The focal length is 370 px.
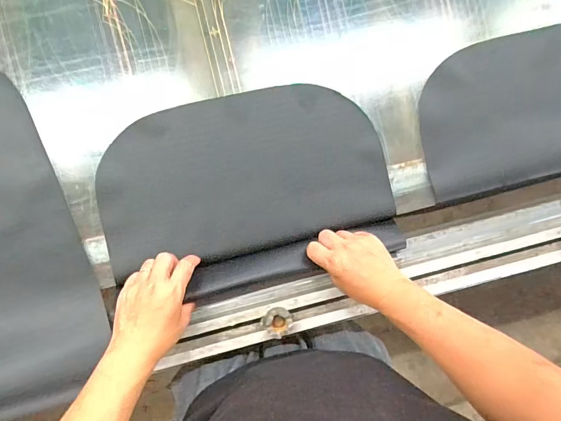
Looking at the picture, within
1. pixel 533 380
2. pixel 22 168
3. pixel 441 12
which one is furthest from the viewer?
pixel 441 12

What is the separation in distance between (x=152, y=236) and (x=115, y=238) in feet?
0.166

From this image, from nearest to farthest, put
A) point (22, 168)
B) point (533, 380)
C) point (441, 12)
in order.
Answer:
point (533, 380) < point (22, 168) < point (441, 12)

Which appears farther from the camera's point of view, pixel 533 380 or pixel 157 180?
pixel 157 180

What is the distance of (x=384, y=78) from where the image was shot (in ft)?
1.864

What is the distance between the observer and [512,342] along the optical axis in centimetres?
36.6

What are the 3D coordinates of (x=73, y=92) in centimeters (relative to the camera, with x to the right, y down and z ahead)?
(-29.4, -16.7, 52.6)

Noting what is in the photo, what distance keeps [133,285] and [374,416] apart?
0.313 metres

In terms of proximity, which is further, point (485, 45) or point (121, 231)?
point (485, 45)

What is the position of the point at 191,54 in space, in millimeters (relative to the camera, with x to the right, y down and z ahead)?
(-130, -225, 539)

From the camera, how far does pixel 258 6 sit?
0.544m

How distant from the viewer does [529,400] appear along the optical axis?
32.5 centimetres

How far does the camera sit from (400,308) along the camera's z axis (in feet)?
1.448

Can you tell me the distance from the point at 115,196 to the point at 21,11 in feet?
0.933

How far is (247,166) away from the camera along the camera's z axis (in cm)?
56.0

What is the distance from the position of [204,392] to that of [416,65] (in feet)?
1.850

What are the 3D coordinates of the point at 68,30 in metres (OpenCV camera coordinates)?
(-0.299, -0.253, 0.522)

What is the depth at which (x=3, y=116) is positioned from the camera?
1.682 feet

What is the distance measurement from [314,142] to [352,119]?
0.220 feet

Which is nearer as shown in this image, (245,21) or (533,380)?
(533,380)

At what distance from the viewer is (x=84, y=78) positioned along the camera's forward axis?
53.0 cm

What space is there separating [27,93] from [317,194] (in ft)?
1.427

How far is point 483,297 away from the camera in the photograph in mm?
1349
